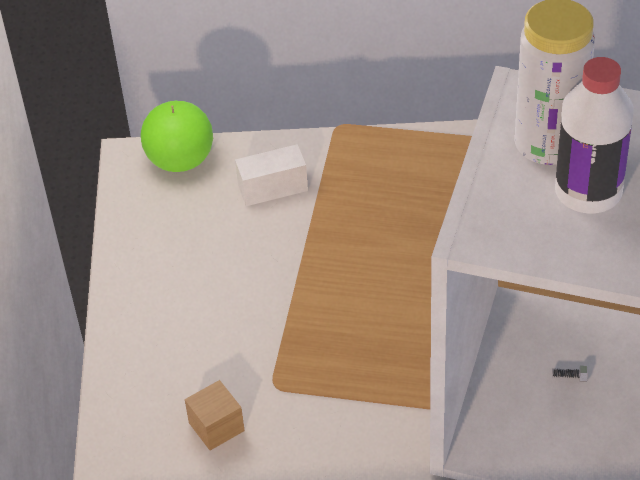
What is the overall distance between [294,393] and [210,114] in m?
0.69

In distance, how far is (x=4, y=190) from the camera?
1.81 m

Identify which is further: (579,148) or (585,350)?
(585,350)

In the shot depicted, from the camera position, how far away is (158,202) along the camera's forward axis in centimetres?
190.2

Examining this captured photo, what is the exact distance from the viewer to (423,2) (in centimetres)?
216.1

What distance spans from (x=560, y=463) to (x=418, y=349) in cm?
20.5

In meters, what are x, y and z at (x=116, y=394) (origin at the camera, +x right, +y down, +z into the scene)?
(-0.212, 0.161, 1.725)

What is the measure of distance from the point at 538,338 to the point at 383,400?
17.6cm

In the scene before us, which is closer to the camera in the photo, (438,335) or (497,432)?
(438,335)

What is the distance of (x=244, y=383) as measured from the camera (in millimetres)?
1727

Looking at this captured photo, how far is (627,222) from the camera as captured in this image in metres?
1.41

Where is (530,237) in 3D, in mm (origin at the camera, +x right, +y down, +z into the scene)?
(178, -2, 1400)

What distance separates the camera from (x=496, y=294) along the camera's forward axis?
1.77 m

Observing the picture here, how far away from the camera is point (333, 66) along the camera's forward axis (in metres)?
2.24

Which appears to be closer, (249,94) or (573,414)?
(573,414)

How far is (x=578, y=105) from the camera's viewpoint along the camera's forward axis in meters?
1.34

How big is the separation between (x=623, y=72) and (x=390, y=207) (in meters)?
0.55
